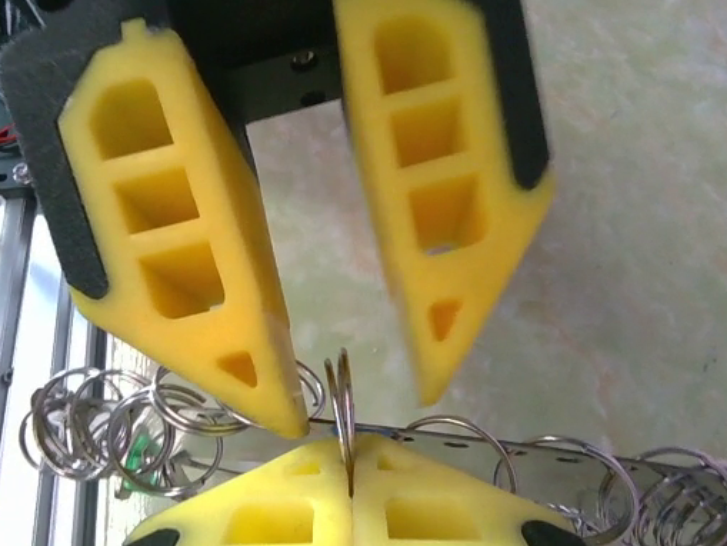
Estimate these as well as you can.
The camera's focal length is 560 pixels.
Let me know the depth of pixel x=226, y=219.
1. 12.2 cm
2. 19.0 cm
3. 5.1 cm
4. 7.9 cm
4
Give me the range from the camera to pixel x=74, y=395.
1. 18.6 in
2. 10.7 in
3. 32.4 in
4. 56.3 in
2
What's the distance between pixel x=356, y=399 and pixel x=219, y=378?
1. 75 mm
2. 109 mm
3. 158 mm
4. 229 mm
4
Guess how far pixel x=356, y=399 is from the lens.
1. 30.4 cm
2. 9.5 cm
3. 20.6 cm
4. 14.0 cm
1
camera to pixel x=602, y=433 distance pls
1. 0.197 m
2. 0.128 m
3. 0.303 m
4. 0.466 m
3
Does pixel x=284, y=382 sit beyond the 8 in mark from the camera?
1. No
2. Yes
1
